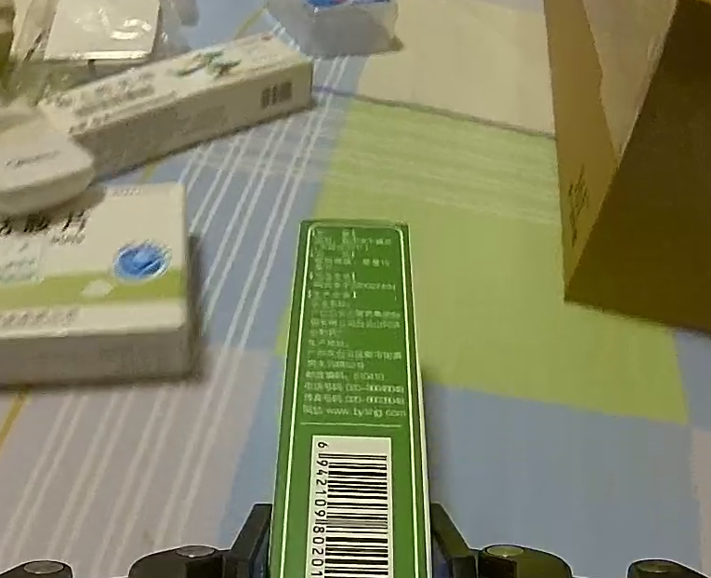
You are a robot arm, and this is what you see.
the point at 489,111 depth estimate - 13.9 in.
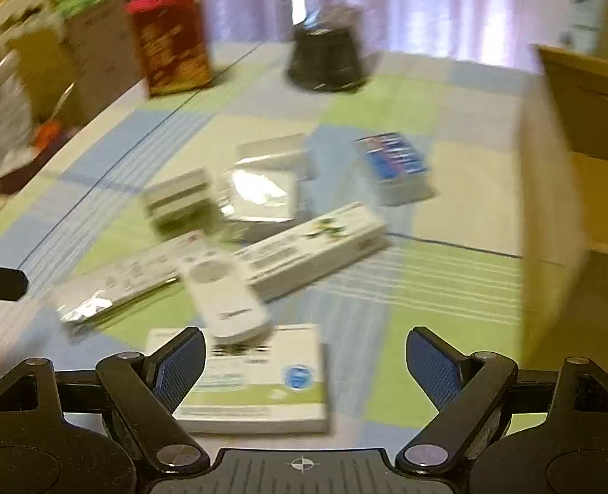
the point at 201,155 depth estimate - 19.2 in.
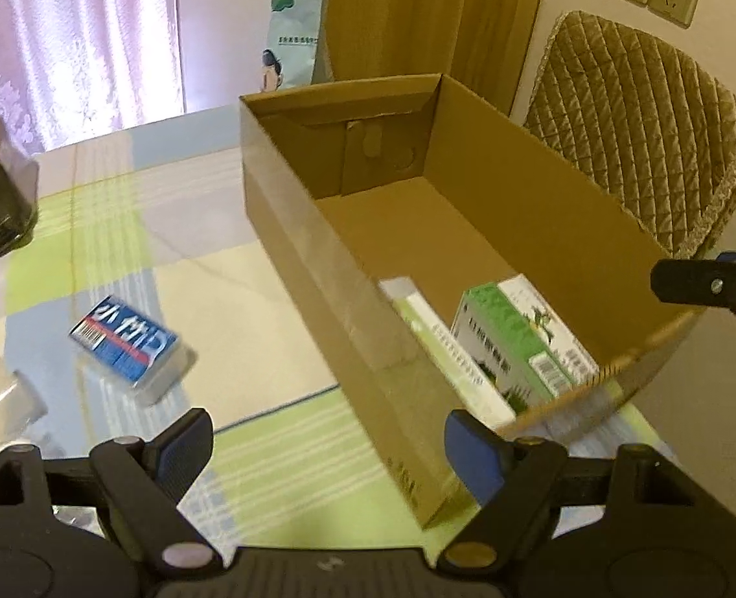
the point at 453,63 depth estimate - 30.7 in.
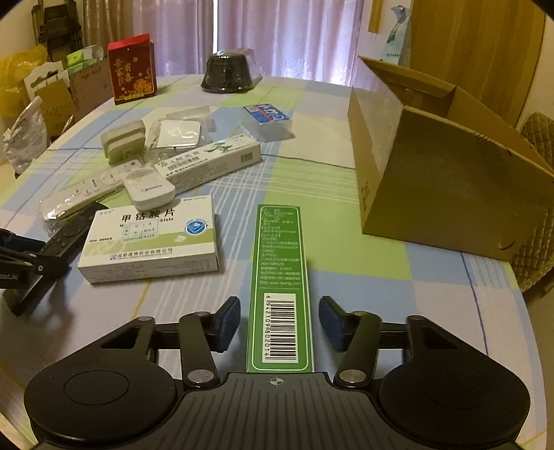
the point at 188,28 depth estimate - 43.2 in.
